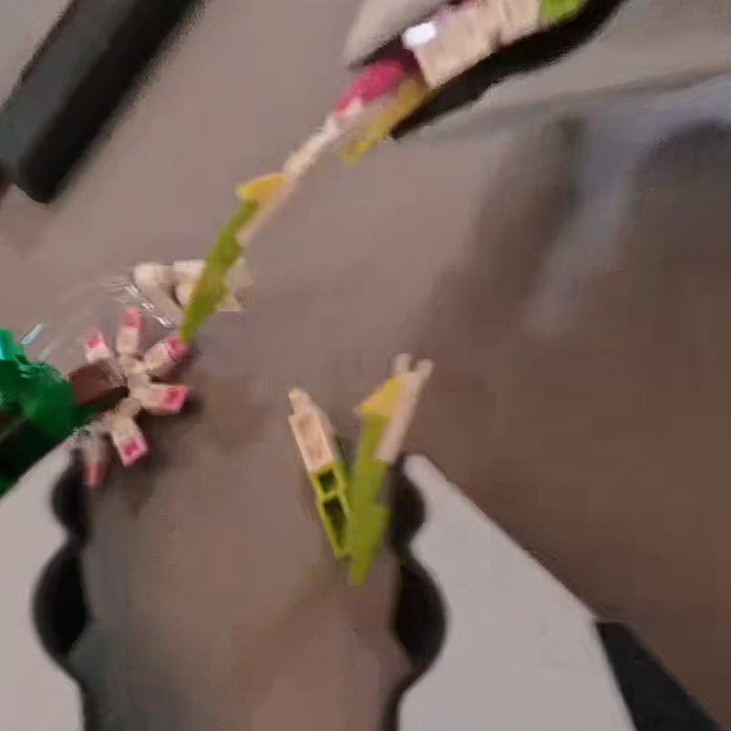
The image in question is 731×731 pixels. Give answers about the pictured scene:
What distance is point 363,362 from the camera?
0.673 feet

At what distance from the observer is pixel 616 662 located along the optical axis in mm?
87

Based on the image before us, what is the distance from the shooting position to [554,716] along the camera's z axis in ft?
0.252

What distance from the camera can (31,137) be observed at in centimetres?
32.5

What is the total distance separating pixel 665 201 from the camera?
0.187 m

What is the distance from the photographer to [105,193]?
0.316 metres

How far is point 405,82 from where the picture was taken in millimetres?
164

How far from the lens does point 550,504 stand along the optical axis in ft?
0.530
